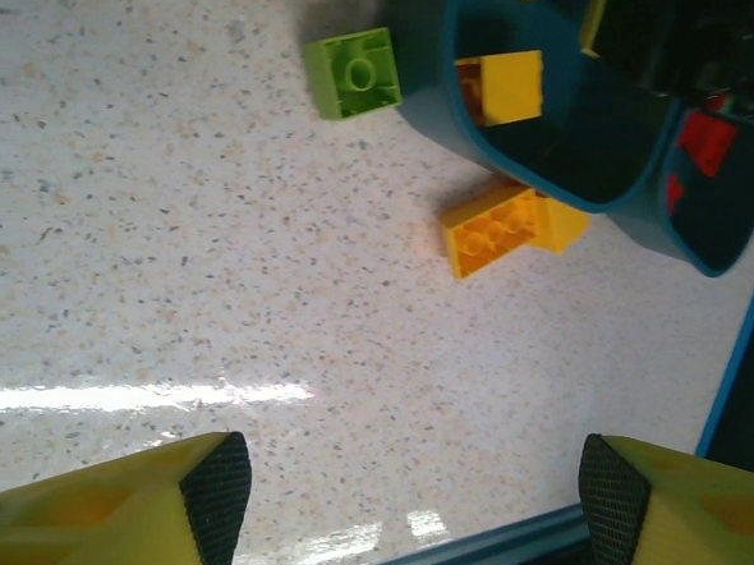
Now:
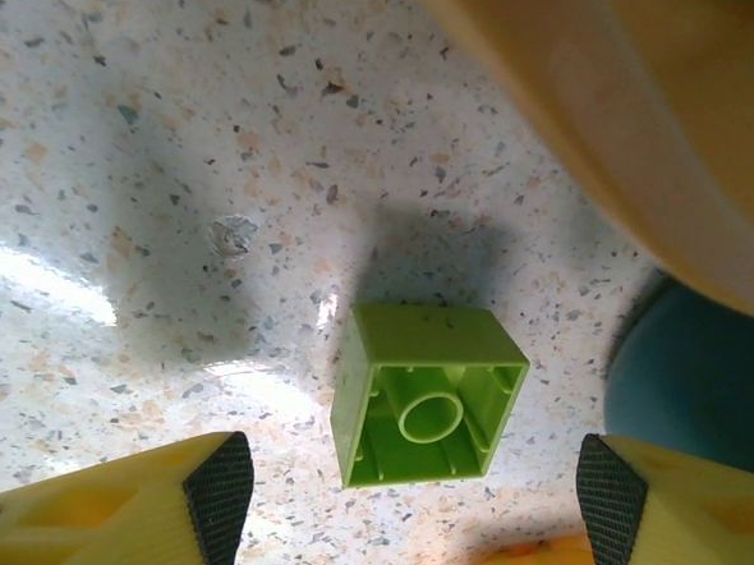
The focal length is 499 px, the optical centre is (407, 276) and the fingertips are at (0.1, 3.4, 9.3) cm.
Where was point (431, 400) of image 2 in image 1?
[358, 61]
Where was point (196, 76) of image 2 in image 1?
out of view
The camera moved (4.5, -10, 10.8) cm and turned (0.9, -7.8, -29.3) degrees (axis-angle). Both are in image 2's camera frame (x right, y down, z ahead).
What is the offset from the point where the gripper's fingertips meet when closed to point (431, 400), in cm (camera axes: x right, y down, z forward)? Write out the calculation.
Match in image 1: (358, 61)
Lens distortion: small
Without the rotation = (358, 61) rotated by (-0.9, 7.8, 29.3) degrees = (533, 88)
Disparity in y = 88 - 400 = -312 px
Pixels from centre = 88 - 276 = -188 px
Depth = (focal length * move down - pixels from centre * move ahead) / disparity = (499 * (-10) - (-188) * 10.8) / (-312) = (-4990 - (-2030.4)) / (-312) = -2959.6 / (-312) = 9.5 cm
Right of the camera = (x - centre x) * depth / focal length = (431 - 407) * 9.5 / 499 = 0.5 cm
Down from the camera = (y - centre y) * depth / focal length = (400 - 276) * 9.5 / 499 = 2.4 cm
From the fingertips = (right, down, depth) - fingertips = (0.5, 2.4, 9.5) - (0.1, 3.4, 9.3) = (0.4, -1.0, 0.2) cm
Between the fingers? maybe
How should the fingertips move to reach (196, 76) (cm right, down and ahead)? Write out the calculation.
Match in image 1: out of view, so can't triangulate
Depth by eye: about 7.7 cm
Right of the camera = (x - centre x) * depth / focal length = (196 - 407) * 7.7 / 499 = -3.3 cm
Down from the camera = (y - centre y) * depth / focal length = (76 - 276) * 7.7 / 499 = -3.1 cm
From the fingertips = (right, down, depth) - fingertips = (-3.3, -3.1, 7.7) - (0.1, 3.4, 9.3) = (-3.4, -6.5, -1.6) cm
Between the fingers? no
